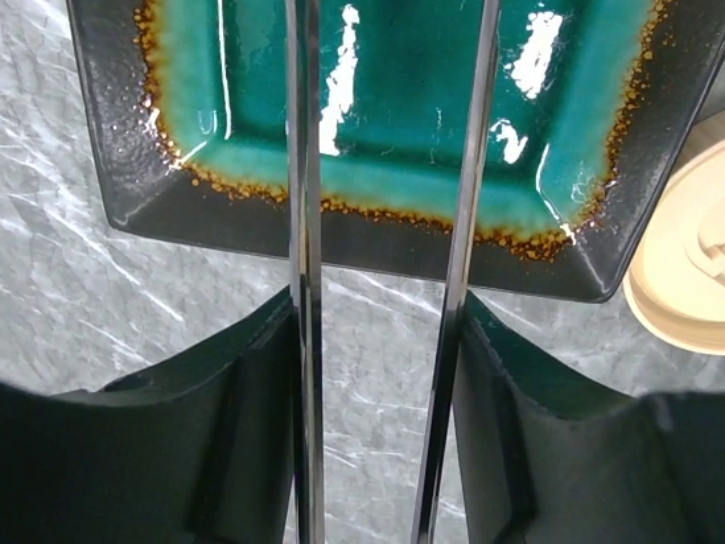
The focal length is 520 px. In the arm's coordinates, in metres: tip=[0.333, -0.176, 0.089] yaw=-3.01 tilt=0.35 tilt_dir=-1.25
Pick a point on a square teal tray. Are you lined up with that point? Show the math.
Square teal tray: at (625, 1)
Going straight down, the gripper lands at: (400, 192)
Gap right in the picture ≈ 0.071 m
Gap up in the picture ≈ 0.070 m
Picture right, in the arm's axes = (cos(yaw), sin(yaw)) = (cos(-3.01), sin(-3.01)) = (-0.991, -0.131)
Picture up, in the arm's axes = (-sin(yaw), cos(yaw)) = (0.131, -0.991)
Move = gap right × picture right + gap up × picture up = 0.071 × (-0.991, -0.131) + 0.070 × (0.131, -0.991) = (-0.061, -0.079) m
Goal = tip + move = (0.333, -0.176) + (-0.061, -0.079) = (0.272, -0.255) m
Distance to move = √((-0.061)² + (-0.079)²) = 0.100 m
Lined up (within 0.02 m)? 0.100 ≥ 0.02, so no
